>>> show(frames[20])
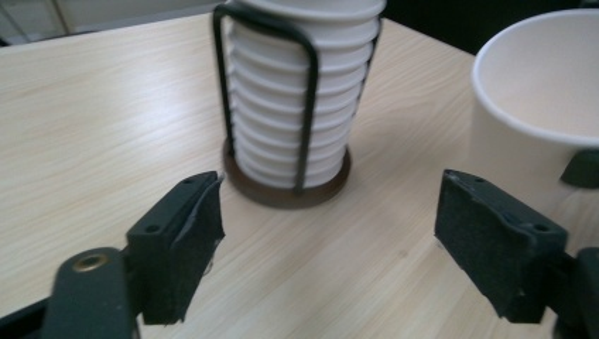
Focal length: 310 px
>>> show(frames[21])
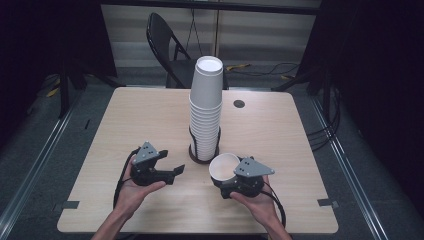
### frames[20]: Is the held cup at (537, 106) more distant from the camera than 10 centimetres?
Yes.

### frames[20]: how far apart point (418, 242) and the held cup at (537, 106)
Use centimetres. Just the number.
11.4

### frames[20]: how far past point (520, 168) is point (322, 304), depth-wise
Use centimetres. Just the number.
3.0

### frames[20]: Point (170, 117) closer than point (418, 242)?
No.

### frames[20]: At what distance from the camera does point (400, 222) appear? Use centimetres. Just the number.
23.1

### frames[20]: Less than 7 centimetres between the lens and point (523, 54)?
No.

